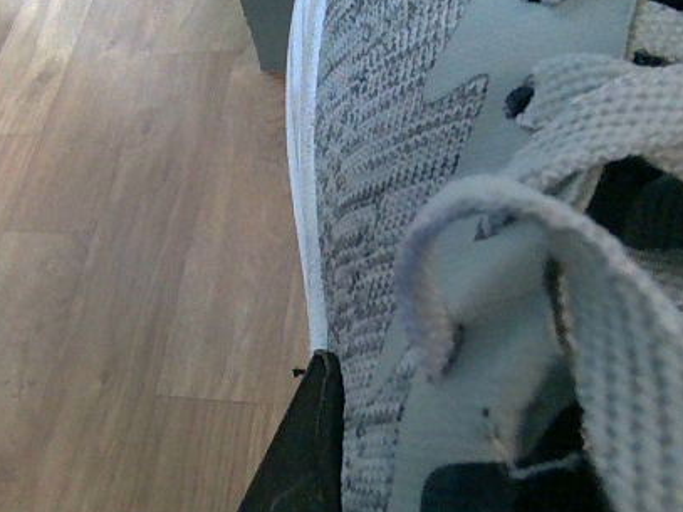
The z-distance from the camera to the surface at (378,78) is 9.1 cm.
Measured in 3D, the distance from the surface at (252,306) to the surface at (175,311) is 7.4 cm.
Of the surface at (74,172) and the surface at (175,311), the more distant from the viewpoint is the surface at (74,172).
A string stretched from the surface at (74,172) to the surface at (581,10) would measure 72.3 cm.
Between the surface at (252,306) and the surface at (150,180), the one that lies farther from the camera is the surface at (150,180).
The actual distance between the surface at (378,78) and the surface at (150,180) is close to 64.2 cm.
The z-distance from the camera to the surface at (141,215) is 67.5 cm.
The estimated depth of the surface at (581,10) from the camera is 7.3 cm.
